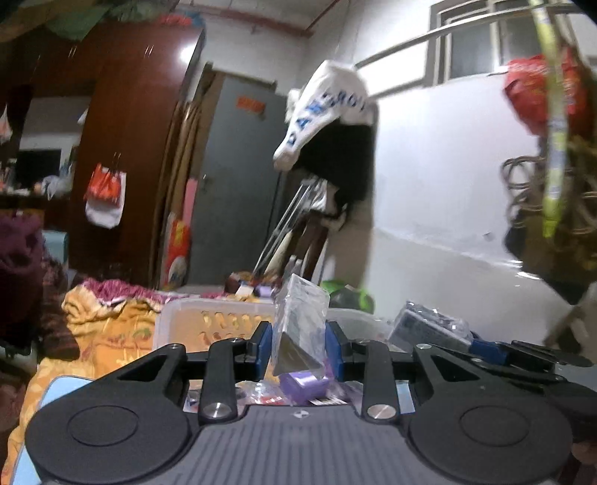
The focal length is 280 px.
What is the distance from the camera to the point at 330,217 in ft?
4.598

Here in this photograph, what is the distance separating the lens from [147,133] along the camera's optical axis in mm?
1760

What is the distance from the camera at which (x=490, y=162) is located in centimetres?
69.1

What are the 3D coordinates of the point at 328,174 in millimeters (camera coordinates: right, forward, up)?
(136, 1186, 403)

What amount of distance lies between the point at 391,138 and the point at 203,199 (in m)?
1.798

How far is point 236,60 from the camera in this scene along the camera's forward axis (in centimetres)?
224.9

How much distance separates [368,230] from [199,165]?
1.777 m

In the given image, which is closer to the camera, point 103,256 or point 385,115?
point 385,115

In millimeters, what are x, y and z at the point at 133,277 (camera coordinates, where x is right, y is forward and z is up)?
(-1361, 2020, -93)

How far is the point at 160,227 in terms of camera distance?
2171 millimetres

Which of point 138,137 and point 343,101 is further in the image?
point 138,137

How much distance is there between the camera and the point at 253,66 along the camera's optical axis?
2.322 metres

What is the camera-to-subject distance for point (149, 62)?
155.7 centimetres

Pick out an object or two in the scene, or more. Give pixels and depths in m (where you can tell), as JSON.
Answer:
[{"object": "purple box", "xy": [304, 384]}, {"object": "white slotted basket", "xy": [209, 317], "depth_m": 0.311}, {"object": "orange patterned blanket", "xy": [111, 328], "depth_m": 0.771}]

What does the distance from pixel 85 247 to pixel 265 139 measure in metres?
1.890

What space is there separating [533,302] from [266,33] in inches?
129.18

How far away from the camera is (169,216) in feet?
7.267

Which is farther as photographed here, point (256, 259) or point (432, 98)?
point (256, 259)
